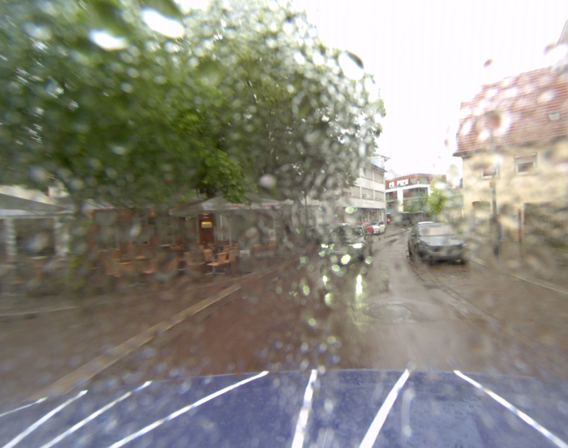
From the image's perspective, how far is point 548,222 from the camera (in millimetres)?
11041

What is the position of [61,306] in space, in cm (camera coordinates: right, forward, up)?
(-504, 698, -191)

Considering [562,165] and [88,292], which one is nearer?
[88,292]

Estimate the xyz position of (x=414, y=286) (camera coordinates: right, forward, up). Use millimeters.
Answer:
(3675, 7322, -1753)

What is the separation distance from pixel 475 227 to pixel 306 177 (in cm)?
1153

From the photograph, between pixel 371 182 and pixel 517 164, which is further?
pixel 371 182

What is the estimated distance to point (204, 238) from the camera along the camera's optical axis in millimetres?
17576

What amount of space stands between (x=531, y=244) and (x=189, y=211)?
15.0 m

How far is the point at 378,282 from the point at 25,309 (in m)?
8.65

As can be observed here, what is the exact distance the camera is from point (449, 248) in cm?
866

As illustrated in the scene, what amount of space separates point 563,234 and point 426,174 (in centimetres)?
6369

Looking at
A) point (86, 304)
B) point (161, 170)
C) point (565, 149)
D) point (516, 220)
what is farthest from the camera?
point (565, 149)

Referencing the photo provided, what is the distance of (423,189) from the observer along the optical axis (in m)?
68.6

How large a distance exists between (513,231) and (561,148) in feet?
19.6

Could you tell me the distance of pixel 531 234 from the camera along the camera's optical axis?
444 inches

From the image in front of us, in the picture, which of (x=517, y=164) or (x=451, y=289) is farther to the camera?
(x=517, y=164)

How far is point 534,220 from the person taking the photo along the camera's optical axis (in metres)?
11.3

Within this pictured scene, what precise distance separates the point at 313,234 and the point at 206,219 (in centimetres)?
722

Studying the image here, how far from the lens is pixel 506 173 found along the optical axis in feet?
52.1

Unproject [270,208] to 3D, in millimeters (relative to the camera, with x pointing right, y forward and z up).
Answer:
(-521, 12360, 659)

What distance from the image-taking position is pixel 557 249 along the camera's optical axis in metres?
10.7

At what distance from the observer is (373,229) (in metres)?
27.6

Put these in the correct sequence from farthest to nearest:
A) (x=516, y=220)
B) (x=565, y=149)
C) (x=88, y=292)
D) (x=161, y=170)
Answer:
(x=565, y=149), (x=516, y=220), (x=161, y=170), (x=88, y=292)
